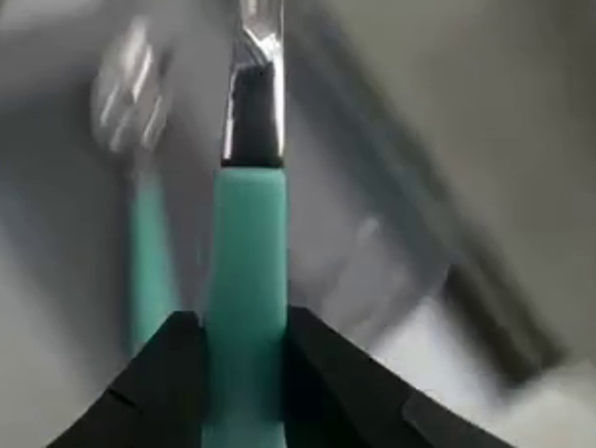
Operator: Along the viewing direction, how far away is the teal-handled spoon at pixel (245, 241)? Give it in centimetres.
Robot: 9.8cm
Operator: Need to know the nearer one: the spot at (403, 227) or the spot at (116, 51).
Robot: the spot at (116, 51)
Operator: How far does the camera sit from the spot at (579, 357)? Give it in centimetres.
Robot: 172.7cm
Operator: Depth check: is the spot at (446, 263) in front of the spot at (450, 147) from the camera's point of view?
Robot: yes
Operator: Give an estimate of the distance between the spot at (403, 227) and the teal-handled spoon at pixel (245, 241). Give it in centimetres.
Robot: 27.4cm
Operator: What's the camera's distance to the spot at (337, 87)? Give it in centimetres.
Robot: 36.8cm
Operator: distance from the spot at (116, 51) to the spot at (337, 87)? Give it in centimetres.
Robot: 12.6cm
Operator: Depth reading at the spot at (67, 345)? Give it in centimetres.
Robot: 26.1cm
